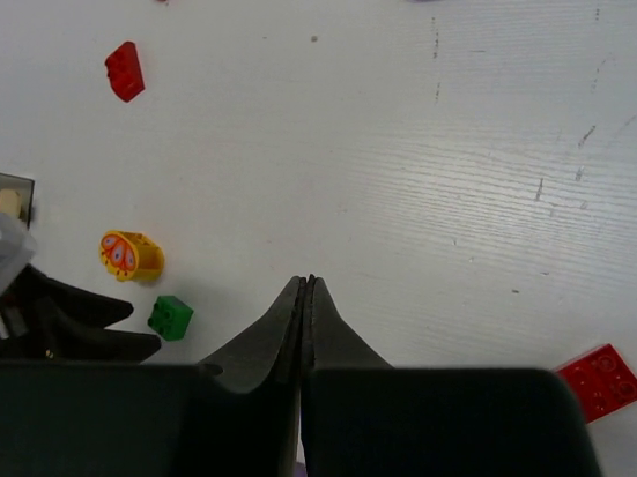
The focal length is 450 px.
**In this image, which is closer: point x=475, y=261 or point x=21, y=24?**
Point x=475, y=261.

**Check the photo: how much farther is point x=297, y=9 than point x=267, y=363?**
12.9 in.

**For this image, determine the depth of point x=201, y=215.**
17.4 in.

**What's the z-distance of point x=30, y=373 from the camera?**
1.3 in.

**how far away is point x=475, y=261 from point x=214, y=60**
12.6 in.

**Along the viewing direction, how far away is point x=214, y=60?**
17.8 in.

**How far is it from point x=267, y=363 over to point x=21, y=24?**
30.5 in.

